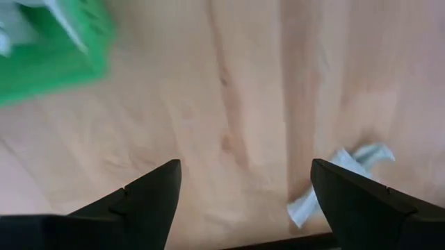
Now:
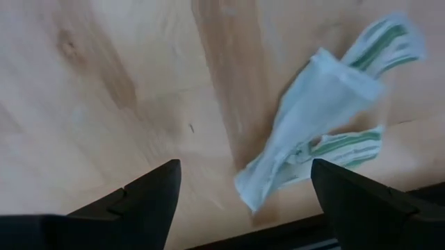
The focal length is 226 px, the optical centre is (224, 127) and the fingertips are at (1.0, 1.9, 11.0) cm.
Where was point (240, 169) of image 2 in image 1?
[291, 202]
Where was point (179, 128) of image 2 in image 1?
[265, 179]
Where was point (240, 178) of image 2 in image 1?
[292, 207]
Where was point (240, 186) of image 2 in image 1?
[291, 211]
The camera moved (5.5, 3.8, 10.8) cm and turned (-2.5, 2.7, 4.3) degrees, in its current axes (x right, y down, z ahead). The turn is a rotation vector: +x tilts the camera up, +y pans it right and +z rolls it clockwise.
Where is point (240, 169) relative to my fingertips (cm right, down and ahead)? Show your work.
In image 1: (291, 202)
Lens distortion: small
Without the rotation = (291, 202) rotated by (2.5, -2.7, -4.3) degrees = (284, 186)
Shift in x = 284 - 240 = 44 px
Pixels from centre = 284 - 224 = 60 px
Depth = (focal length * move right - pixels from centre * move ahead) / shift = (226 * 5.5 - 60 * 10.8) / 44 = (1243 - 648) / 44 = 595 / 44 = 13.5 cm
Right of the camera = (x - centre x) * depth / focal length = (240 - 224) * 13.5 / 226 = 1.0 cm
Down from the camera = (y - centre y) * depth / focal length = (169 - 127) * 13.5 / 226 = 2.5 cm
From the fingertips = (right, down, depth) - fingertips = (1.0, 2.5, 13.5) - (1.0, 1.9, 11.0) = (0.0, 0.6, 2.5) cm
Would closing now pinch that exact spot? no
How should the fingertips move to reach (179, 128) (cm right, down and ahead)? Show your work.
In image 1: (265, 179)
Lens distortion: small
Without the rotation = (265, 179) rotated by (2.5, -2.7, -4.3) degrees = (257, 166)
Shift in x = 257 - 179 = 78 px
Pixels from centre = 257 - 224 = 33 px
Depth = (focal length * move right - pixels from centre * move ahead) / shift = (226 * 5.5 - 33 * 10.8) / 78 = (1243 - 356.4) / 78 = 886.6 / 78 = 11.4 cm
Right of the camera = (x - centre x) * depth / focal length = (179 - 224) * 11.4 / 226 = -2.3 cm
Down from the camera = (y - centre y) * depth / focal length = (128 - 127) * 11.4 / 226 = 0.1 cm
From the fingertips = (right, down, depth) - fingertips = (-2.3, 0.1, 11.4) - (1.0, 1.9, 11.0) = (-3.3, -1.8, 0.4) cm
Would closing now pinch that exact spot? maybe
